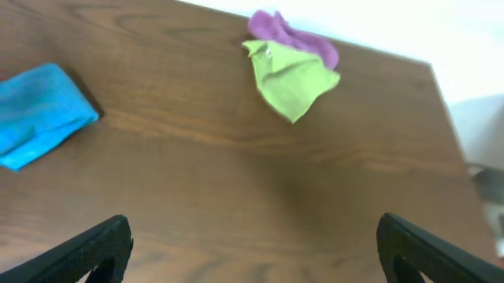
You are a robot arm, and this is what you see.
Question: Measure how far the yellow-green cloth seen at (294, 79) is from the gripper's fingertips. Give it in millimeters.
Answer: 437 mm from the fingertips.

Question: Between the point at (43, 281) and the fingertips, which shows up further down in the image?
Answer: The point at (43, 281) is further down in the image.

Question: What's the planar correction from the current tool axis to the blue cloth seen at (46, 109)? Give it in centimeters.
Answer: In the gripper's own frame, pointing the fingers straight at the blue cloth seen at (46, 109) calls for a shift of 29.1 cm to the left and 3.8 cm down.

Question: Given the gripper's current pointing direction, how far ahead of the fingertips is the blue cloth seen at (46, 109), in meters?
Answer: Roughly 0.271 m.

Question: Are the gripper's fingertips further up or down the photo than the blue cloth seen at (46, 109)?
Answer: In the photo, the gripper's fingertips appear further down.

